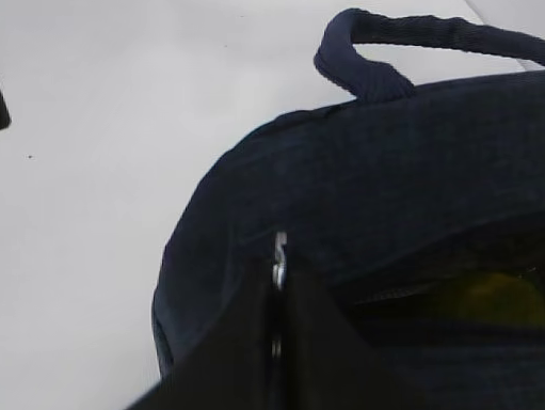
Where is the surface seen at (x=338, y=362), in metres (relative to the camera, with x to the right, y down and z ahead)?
(0.010, 0.023, 0.078)

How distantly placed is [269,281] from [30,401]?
236 mm

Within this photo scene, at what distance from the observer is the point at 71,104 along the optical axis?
398mm

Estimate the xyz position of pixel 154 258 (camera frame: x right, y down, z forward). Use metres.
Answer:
(-0.075, 0.034, 0.334)

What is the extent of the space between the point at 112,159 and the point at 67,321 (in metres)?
0.119

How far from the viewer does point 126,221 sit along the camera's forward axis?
1.138 ft

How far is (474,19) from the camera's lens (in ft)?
1.695

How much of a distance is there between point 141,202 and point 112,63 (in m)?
0.141

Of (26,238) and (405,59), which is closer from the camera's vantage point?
(26,238)

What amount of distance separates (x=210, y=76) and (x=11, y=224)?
0.624 feet

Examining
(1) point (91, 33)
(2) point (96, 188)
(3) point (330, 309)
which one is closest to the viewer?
(3) point (330, 309)

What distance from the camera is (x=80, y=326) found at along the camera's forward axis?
0.307 metres

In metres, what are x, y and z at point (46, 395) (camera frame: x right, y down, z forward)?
(-0.120, 0.101, 0.286)

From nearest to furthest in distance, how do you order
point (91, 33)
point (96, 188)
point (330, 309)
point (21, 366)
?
point (330, 309), point (21, 366), point (96, 188), point (91, 33)

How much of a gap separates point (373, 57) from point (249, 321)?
0.423 m

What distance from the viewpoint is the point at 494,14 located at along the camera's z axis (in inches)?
19.74

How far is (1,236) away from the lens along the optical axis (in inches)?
13.08

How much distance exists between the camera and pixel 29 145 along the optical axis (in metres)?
0.373

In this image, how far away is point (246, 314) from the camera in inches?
3.61

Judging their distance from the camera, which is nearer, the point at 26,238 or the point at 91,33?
the point at 26,238

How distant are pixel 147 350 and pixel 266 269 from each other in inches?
8.51

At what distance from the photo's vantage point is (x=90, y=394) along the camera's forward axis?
288mm
